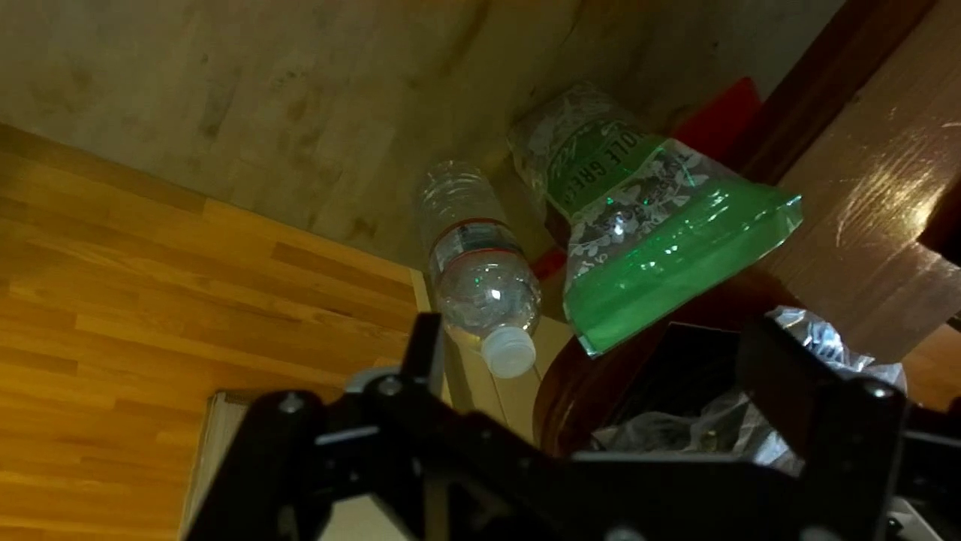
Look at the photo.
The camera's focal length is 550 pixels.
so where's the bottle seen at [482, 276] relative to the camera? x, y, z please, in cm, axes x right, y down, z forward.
(-0.1, 0.2, 31.4)
